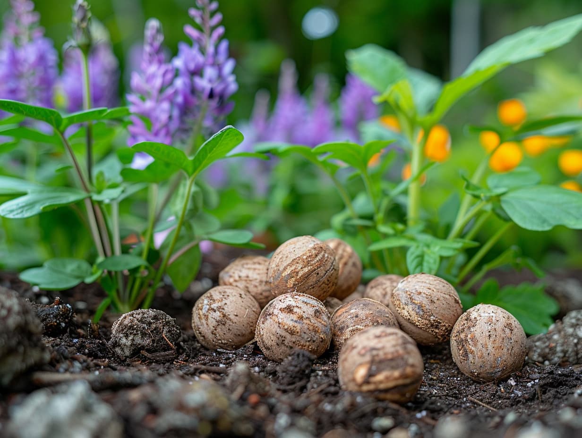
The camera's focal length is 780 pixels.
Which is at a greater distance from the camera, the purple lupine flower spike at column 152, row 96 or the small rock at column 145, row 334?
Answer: The purple lupine flower spike
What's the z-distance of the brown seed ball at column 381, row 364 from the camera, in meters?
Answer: 0.278 m
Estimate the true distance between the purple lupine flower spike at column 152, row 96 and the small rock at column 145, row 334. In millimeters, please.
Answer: 122 mm
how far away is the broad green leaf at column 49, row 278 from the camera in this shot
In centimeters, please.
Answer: 34.6 cm
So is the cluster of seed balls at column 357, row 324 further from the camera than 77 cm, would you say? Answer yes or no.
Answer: No
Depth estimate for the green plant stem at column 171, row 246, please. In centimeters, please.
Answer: 35.3 cm
